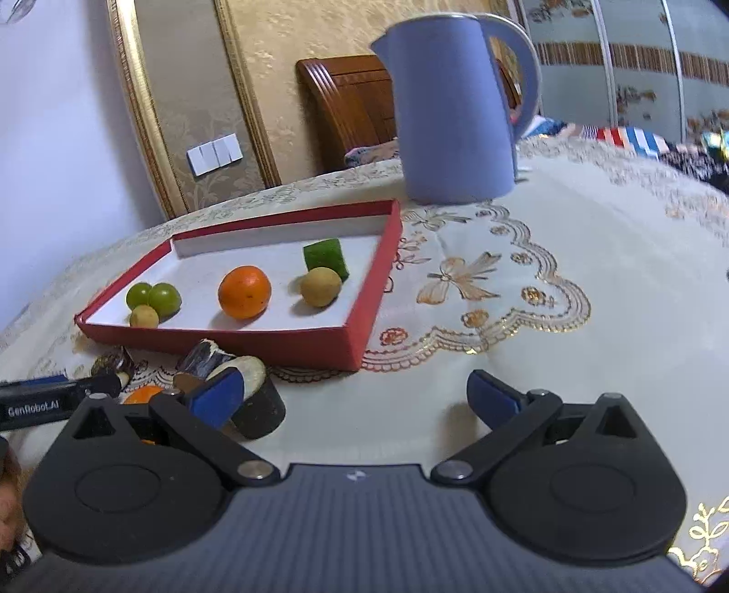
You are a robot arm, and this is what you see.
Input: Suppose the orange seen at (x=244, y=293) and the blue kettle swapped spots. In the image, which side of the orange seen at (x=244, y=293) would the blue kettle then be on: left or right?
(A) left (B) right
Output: A
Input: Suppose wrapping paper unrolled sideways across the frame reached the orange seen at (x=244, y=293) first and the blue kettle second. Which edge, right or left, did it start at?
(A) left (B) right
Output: A
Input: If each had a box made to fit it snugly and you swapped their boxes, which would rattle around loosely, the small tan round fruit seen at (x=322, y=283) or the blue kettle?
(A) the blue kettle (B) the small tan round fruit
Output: B
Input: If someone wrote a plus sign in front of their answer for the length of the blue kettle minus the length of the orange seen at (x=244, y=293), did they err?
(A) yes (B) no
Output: B
